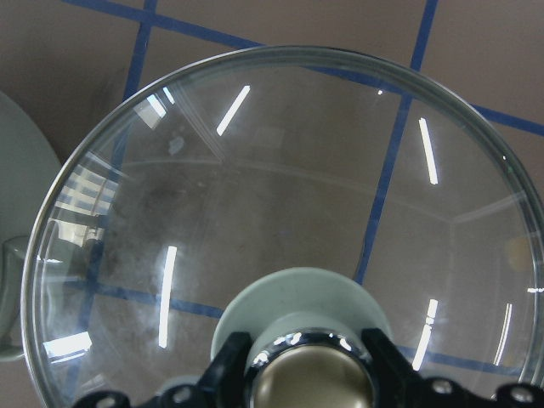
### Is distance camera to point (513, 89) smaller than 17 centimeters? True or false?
false

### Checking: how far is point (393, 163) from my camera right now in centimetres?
33.4 centimeters

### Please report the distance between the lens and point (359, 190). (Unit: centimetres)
35.0 centimeters

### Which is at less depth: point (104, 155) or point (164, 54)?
point (104, 155)

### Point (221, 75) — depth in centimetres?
17.8 centimeters

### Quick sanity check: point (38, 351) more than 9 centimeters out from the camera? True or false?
true

